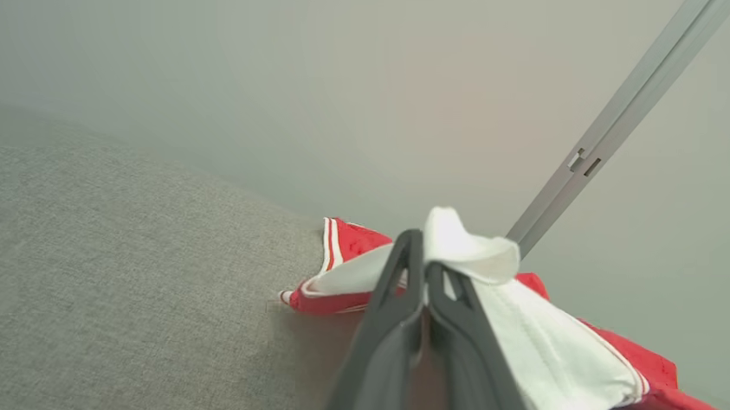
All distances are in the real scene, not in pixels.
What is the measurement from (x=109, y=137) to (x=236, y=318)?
0.211m

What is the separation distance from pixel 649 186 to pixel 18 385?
76.0 cm

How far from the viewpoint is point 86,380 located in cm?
18.2

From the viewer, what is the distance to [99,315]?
210 mm

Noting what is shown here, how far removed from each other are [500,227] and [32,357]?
614 millimetres

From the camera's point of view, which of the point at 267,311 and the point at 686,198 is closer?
the point at 267,311

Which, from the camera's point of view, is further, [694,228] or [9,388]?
[694,228]

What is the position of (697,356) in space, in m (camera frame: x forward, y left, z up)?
(0.809, -0.707, -0.323)

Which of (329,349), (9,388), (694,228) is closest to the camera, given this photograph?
(9,388)

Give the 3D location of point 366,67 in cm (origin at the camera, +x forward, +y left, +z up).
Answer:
(57.3, -0.4, 18.4)

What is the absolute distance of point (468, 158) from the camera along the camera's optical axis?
0.624 meters

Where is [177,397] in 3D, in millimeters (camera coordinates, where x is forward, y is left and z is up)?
(191, 83, -86)

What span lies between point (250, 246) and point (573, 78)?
49.3 centimetres

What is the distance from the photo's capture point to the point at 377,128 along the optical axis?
61.1cm

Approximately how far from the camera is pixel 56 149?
0.997 feet

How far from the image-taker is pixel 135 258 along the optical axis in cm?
24.8

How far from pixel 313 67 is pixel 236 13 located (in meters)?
0.111

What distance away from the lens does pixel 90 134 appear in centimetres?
34.5

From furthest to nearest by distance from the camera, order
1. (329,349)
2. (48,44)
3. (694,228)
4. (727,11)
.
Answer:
1. (694,228)
2. (48,44)
3. (727,11)
4. (329,349)

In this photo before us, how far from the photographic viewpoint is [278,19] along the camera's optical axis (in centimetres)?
55.4

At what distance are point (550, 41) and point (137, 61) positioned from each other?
0.545 meters

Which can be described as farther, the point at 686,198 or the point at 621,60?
the point at 686,198

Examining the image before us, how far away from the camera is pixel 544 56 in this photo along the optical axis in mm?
550
